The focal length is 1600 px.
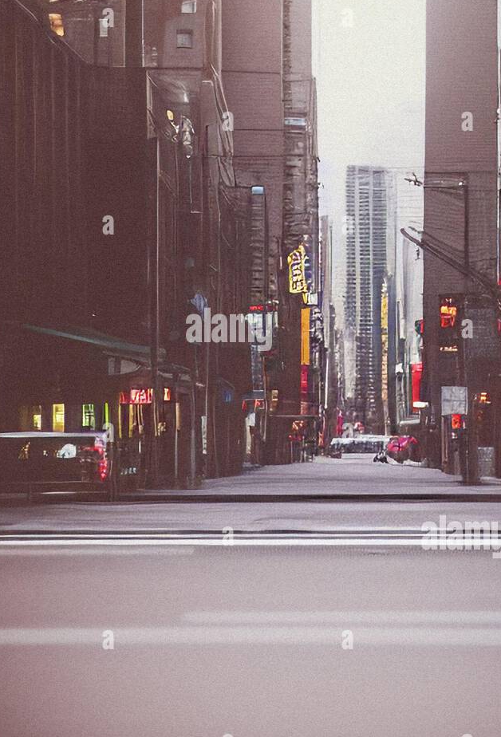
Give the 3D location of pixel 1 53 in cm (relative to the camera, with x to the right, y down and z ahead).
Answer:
(-716, -907, 4599)

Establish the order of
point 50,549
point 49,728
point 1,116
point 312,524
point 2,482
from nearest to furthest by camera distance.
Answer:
point 49,728 < point 50,549 < point 312,524 < point 2,482 < point 1,116

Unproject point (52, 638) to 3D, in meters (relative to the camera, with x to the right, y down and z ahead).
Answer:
(-1.50, 2.04, 12.08)

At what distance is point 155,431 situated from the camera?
183 feet

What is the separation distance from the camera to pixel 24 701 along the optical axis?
9.49 m

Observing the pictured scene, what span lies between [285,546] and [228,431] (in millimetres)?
56541

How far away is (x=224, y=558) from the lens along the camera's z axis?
19.8m

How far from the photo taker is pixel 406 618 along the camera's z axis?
1338 cm

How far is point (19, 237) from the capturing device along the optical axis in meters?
48.0

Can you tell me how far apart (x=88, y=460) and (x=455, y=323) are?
33645 millimetres

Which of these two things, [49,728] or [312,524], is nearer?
[49,728]

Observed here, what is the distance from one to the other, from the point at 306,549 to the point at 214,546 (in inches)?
52.2

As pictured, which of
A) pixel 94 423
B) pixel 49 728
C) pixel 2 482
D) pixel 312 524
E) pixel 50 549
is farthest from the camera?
pixel 94 423

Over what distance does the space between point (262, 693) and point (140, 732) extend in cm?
140

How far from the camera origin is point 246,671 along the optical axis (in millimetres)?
10620

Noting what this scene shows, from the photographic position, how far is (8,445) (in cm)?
3590

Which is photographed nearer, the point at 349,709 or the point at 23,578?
the point at 349,709

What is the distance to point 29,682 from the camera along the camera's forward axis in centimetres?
1016

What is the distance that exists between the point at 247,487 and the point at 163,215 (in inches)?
771

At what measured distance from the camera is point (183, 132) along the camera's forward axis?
70.1 meters

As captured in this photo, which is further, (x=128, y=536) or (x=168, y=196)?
(x=168, y=196)

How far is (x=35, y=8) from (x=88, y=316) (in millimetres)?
12056

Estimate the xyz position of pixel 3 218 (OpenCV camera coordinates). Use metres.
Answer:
(-7.07, -4.30, 45.68)
